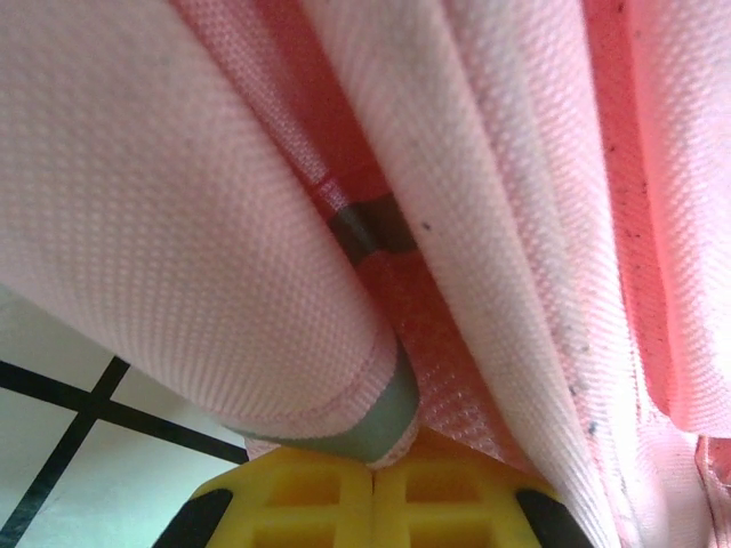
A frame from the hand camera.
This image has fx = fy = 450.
How far does the camera sit from the bag at x=171, y=230? Answer: Roughly 46 mm.
Which lies at the greater depth: the point at x=398, y=418 or the point at x=224, y=458? Answer: The point at x=224, y=458.
Estimate how far from the lens the point at x=193, y=133 is. Answer: Roughly 43 mm.
